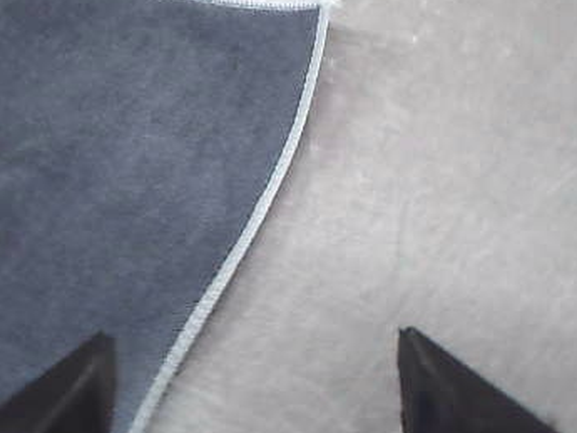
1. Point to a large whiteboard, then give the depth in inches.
Large whiteboard not visible
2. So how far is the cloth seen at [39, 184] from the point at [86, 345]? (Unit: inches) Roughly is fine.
10
